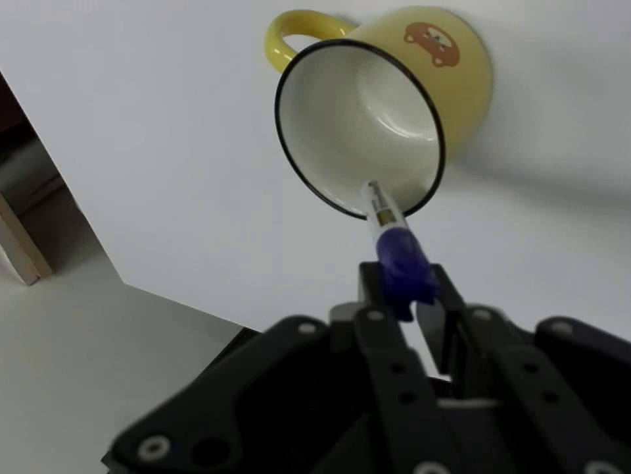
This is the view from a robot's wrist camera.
A string stretched from the marker near column 397, row 244 to the surface at column 41, row 407 would measure 42.7 inches.
Between the cup near column 467, row 85 and the marker near column 397, row 244, the one lying at greater depth is the cup.
In camera coordinates, the surface at column 606, row 444 has a depth of 2.9 inches.
Seen from the camera, the surface at column 196, row 381 lies at a depth of 4.0 inches.
Measured in 3D, the distance from the surface at column 36, row 191 to the cup near column 467, row 85 is 66.1 inches.
By my estimate, the surface at column 3, row 206 is 45.4 inches from the camera.
From the camera's viewpoint, the closer of the surface at column 544, row 407 and the surface at column 36, row 191 is the surface at column 544, row 407.
